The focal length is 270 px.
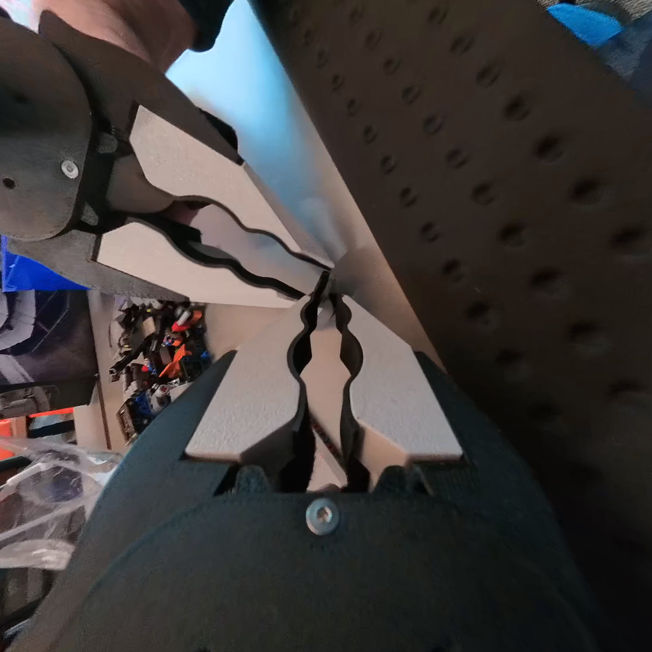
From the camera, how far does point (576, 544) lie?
0.315 ft

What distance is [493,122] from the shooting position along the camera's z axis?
0.111 meters

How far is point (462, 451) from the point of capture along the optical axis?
6.4cm

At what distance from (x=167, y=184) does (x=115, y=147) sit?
2.1 centimetres

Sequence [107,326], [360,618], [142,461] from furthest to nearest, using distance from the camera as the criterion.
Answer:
[107,326] → [142,461] → [360,618]

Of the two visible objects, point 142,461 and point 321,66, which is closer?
point 142,461

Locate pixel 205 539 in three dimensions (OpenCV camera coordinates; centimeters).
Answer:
(-2.0, 3.6, 4.6)

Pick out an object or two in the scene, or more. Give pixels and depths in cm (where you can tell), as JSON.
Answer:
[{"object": "shiny metal screw", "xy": [322, 517], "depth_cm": 5.2}, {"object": "clear bag", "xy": [42, 494]}, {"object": "dimpled dark panel", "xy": [511, 211], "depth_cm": 10.7}]

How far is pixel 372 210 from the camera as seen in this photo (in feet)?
0.486

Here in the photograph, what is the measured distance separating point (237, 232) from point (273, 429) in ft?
0.705

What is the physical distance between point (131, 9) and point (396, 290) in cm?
20.0

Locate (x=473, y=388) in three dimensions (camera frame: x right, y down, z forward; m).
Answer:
(0.064, 0.027, 0.119)

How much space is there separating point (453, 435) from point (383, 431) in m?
0.017

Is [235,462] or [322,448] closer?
[235,462]

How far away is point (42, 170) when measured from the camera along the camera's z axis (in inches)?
4.12

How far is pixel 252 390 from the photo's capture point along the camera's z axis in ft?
0.260

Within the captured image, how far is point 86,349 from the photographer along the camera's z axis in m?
0.457

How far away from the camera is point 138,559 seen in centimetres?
4.4
